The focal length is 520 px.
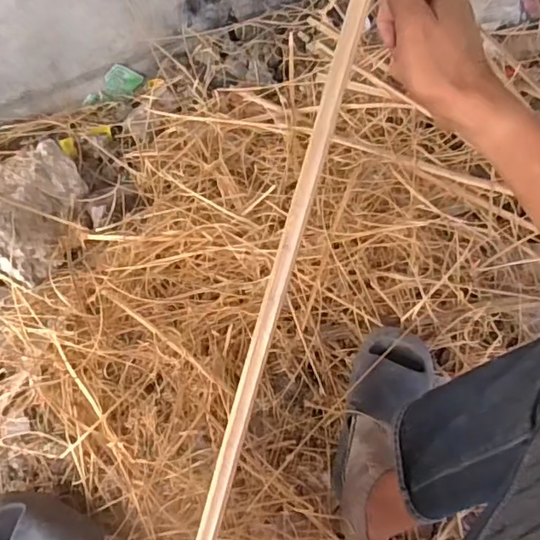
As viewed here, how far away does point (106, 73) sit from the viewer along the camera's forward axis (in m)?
1.04

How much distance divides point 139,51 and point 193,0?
5.41 inches

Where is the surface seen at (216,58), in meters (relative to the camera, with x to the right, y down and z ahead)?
(-0.105, -0.405, 1.045)

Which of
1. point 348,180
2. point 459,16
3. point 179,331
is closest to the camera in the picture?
point 459,16

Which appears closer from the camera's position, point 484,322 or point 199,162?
point 484,322

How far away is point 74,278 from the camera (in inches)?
33.85

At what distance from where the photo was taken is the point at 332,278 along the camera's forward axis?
0.86m

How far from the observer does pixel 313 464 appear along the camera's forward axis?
31.22 inches

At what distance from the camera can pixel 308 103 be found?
40.08 inches

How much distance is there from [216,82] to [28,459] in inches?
29.71

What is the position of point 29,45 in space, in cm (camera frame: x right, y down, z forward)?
(-41.0, -37.9, 91.0)

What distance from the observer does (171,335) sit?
0.81 m

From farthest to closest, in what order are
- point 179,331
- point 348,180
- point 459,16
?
point 348,180 → point 179,331 → point 459,16

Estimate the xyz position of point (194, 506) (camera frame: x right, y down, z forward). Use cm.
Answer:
(-11.0, 34.4, 73.0)

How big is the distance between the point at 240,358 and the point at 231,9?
0.67 metres

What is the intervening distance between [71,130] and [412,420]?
0.80m

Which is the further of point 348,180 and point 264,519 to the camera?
point 348,180

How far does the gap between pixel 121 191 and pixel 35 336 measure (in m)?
0.28

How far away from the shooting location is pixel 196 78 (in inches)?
40.69

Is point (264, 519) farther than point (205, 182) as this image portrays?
No

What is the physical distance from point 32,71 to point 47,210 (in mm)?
259

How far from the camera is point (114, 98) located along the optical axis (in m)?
1.08

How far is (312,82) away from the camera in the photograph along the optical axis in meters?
1.03
